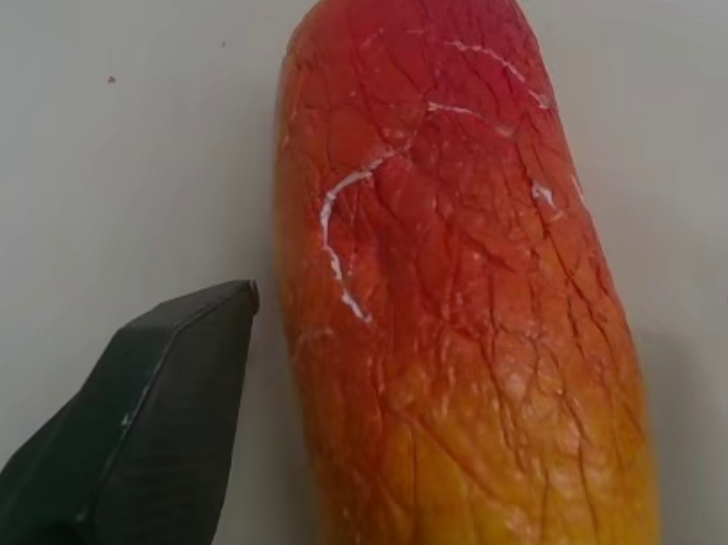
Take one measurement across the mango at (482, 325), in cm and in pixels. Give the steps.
Real size ≈ 3.9 cm
Edge pixels: (290, 356), (619, 304)
Apparent size = √((619 - 290)² + (356 - 304)²) = 333 px
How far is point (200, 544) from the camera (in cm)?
7.0
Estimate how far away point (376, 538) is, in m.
0.069
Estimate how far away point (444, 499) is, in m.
0.066
